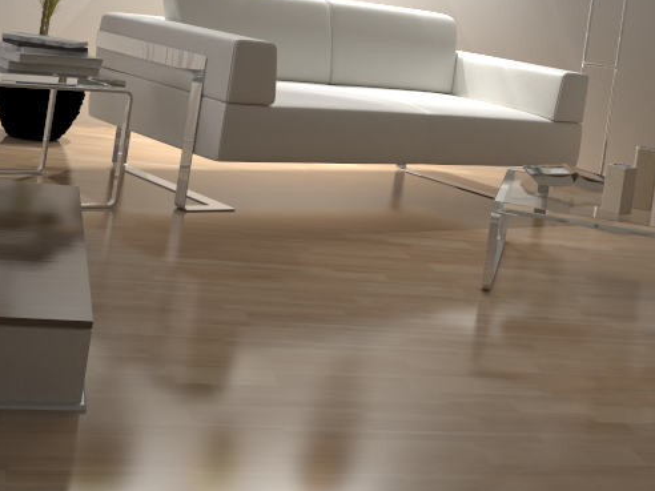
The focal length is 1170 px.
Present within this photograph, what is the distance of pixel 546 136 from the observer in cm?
465

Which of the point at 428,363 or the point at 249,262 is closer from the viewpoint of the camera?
the point at 428,363

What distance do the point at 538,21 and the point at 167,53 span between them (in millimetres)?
2553

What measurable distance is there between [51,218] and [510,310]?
1194 mm

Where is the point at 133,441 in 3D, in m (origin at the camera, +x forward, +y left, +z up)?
(2.04, 0.31, -0.30)

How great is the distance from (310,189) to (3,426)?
8.60ft

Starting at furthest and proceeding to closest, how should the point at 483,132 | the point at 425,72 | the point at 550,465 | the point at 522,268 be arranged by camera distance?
the point at 425,72 → the point at 483,132 → the point at 522,268 → the point at 550,465

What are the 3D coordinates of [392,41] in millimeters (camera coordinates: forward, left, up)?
(4861, -265, 844)

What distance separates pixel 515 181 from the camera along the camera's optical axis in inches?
147

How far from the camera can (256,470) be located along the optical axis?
6.52 feet

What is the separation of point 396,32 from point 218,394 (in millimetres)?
2870

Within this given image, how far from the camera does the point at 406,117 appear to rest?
4.17 metres

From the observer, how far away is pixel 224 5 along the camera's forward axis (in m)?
4.34

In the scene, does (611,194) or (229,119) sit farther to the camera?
(229,119)

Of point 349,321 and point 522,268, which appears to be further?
point 522,268

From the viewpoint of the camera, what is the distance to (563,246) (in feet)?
13.5

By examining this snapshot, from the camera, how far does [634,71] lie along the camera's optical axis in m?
6.04

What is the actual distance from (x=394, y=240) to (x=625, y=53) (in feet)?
8.92

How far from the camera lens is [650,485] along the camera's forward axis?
2.12 metres

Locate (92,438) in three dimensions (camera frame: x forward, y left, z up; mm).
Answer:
(2037, 373, -298)

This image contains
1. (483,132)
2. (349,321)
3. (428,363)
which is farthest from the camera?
(483,132)

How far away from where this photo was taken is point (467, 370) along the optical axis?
2.62m

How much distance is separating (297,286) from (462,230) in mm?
1179
